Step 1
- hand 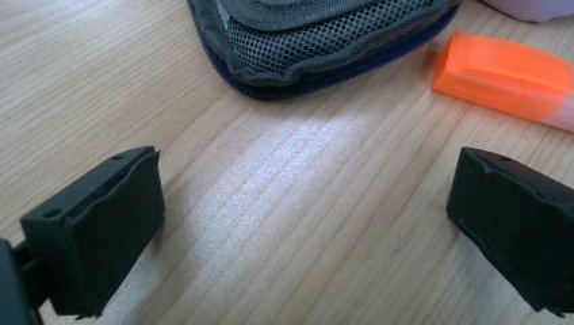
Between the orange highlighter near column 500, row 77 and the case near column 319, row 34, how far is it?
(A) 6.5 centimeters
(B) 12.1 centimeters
A
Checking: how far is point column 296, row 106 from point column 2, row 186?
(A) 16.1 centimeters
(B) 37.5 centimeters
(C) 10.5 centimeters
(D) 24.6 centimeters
C
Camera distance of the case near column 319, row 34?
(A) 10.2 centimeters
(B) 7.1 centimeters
A
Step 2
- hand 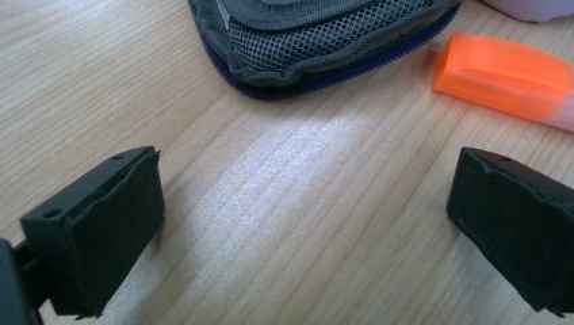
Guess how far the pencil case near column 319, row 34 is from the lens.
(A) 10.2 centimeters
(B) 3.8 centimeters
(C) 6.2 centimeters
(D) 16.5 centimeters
A
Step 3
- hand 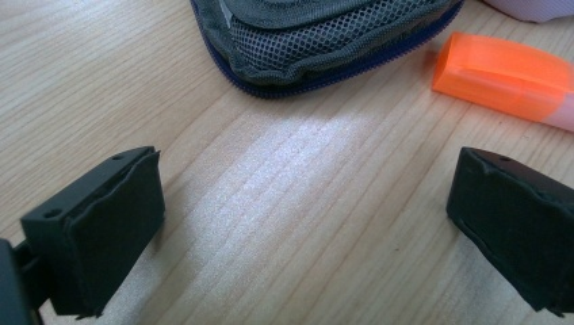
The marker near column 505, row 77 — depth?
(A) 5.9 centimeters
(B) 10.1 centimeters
B
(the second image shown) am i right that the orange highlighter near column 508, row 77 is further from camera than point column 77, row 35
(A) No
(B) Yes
A
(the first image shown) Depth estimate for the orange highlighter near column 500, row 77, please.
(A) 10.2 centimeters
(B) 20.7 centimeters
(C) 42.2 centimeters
A
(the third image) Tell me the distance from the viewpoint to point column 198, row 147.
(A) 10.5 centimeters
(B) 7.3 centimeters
A
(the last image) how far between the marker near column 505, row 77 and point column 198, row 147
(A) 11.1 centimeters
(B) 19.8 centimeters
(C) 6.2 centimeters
A
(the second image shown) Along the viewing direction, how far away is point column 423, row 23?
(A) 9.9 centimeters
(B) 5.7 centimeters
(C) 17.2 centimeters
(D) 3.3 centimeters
A
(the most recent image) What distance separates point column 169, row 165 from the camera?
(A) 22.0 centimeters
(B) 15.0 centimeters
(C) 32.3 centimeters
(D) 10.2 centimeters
D
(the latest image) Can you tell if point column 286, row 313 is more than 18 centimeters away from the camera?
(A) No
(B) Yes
A
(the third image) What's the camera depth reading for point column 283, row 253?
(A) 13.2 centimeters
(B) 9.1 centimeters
B
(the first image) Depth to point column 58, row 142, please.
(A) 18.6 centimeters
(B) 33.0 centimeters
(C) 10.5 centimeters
C
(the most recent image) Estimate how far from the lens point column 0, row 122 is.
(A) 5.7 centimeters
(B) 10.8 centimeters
B
